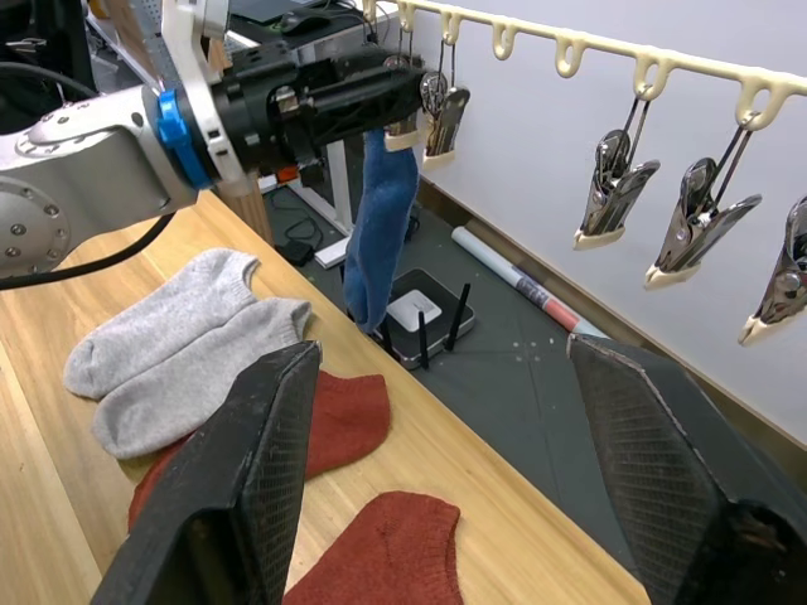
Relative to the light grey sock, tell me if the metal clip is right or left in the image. Right
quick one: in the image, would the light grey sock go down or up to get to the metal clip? Up
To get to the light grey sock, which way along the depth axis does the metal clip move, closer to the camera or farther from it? Farther
